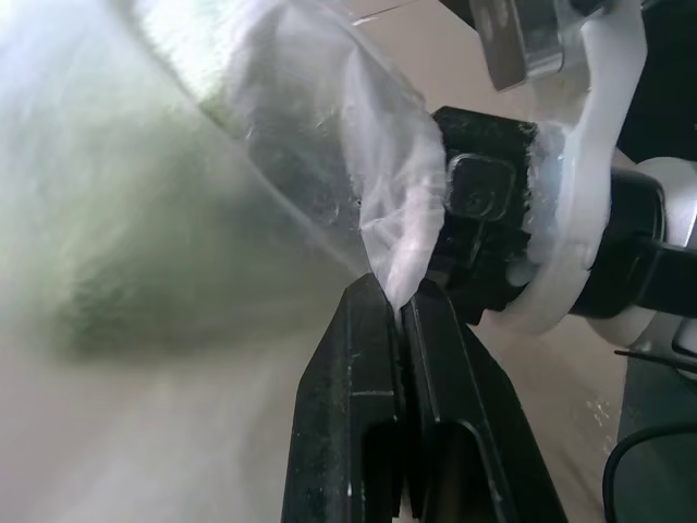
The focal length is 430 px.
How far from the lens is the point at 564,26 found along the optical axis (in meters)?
0.092

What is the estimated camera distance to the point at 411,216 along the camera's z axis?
0.081 metres

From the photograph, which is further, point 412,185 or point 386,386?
point 412,185

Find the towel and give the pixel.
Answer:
(121,262)

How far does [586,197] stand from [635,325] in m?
0.050

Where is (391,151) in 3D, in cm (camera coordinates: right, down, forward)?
(0.9, -2.2, 8.7)

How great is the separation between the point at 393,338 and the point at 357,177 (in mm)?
41

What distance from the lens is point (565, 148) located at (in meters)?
0.097

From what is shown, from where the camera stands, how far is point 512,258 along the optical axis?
0.102m

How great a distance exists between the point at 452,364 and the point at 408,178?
3.8 cm

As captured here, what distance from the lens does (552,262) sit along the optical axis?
10.0 cm

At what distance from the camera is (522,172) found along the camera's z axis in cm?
9.8

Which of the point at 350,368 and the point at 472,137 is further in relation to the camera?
the point at 472,137

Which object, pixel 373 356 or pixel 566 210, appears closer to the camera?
pixel 373 356

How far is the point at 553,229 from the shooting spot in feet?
0.320

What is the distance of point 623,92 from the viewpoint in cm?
9.4

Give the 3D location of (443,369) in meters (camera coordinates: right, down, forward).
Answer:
(0.014, 0.016, 0.063)

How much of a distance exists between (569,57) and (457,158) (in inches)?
1.28
